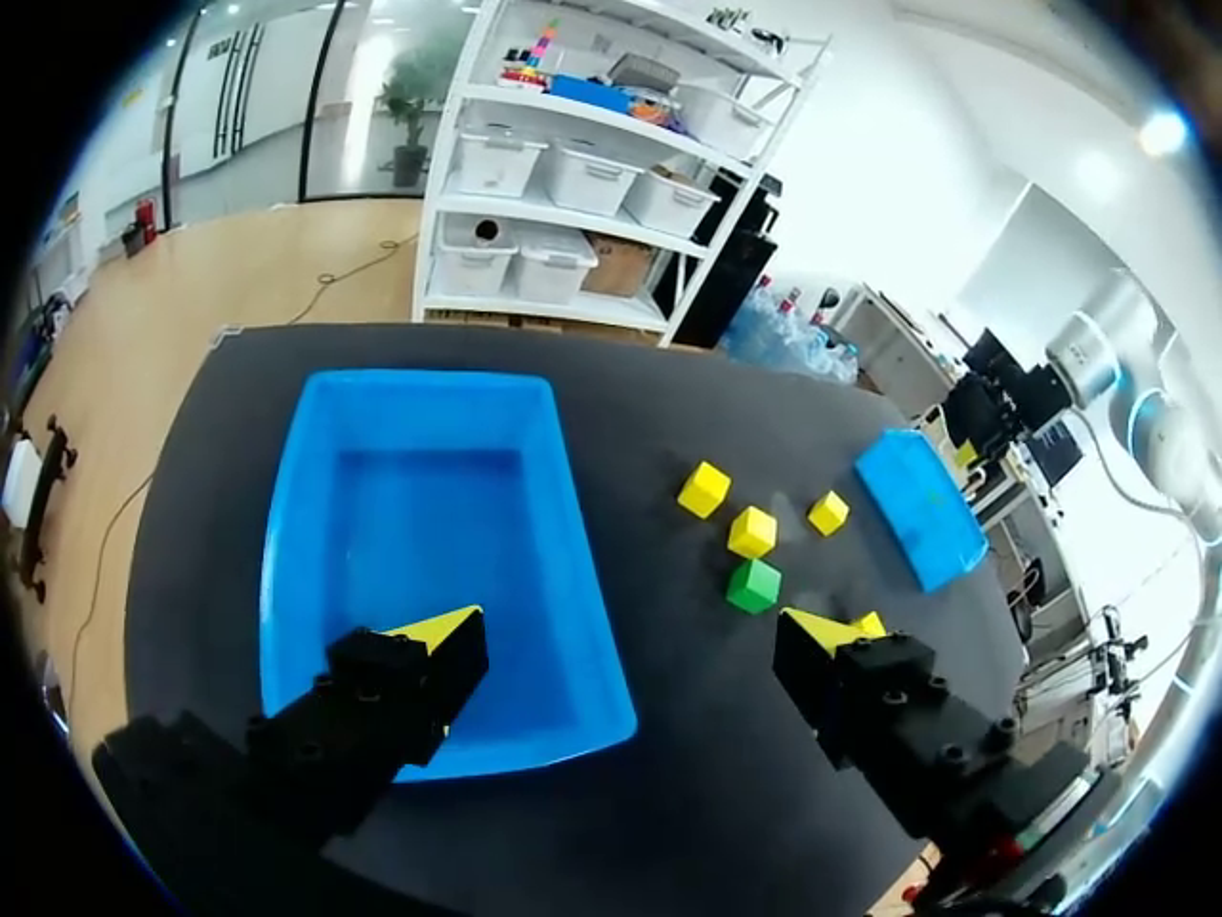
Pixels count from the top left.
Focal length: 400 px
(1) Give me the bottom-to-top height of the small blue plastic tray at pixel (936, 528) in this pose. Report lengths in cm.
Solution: 7.5
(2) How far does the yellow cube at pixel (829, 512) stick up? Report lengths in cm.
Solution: 2.9
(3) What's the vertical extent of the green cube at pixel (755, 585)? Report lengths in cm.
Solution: 2.8
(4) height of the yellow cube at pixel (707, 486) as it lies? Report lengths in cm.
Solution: 2.9
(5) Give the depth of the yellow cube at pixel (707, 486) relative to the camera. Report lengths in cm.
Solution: 32.9
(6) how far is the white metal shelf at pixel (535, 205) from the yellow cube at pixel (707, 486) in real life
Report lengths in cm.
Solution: 126.2
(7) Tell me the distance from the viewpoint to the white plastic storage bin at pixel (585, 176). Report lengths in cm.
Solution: 110.0
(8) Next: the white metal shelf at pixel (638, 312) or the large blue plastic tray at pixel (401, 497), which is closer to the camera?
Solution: large blue plastic tray
